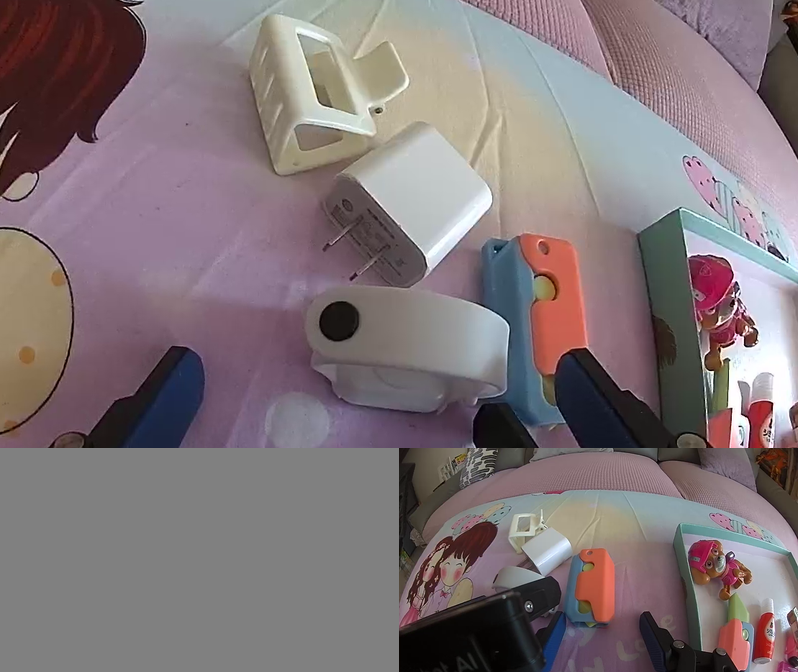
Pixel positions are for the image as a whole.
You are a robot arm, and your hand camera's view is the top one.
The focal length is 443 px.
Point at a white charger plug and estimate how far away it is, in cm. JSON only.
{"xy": [403, 211], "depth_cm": 13.3}
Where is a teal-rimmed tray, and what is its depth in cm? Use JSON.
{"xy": [662, 309], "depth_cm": 18.6}
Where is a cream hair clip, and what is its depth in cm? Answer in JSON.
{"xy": [317, 100], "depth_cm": 14.2}
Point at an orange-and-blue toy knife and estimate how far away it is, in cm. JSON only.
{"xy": [533, 309], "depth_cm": 14.3}
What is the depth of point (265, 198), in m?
0.143
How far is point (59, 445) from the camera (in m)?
0.064
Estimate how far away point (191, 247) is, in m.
0.126
